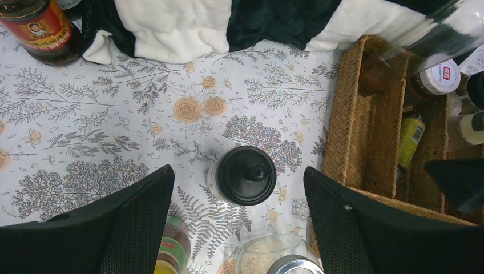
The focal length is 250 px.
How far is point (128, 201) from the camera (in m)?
0.090
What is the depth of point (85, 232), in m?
0.064
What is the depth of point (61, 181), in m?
0.302
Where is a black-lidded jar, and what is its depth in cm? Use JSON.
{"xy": [241, 176], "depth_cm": 24.4}
